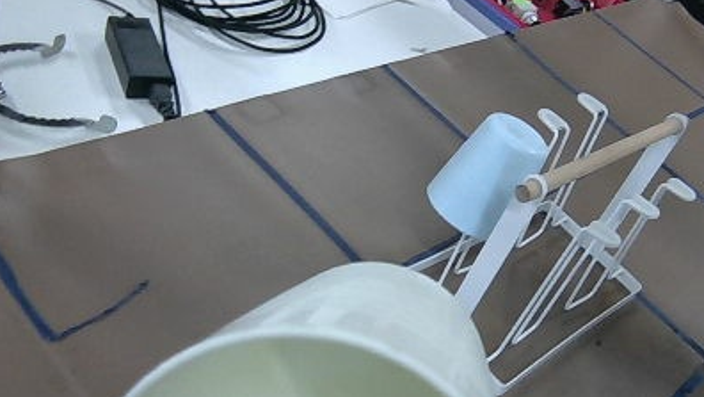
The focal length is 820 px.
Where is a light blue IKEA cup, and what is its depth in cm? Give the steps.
Position in the image: (505, 150)
Edges: (449, 221), (526, 123)
Size in the image = √((526 − 449)² + (221 − 123)²) = 125 px
Real size ≈ 10.0 cm
Distance from the camera = focal length × real size ÷ size in the image = 820 × 10.0 ÷ 125 = 65.6 cm
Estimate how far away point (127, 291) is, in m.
0.597
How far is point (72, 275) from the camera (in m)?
0.589
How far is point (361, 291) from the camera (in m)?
0.185
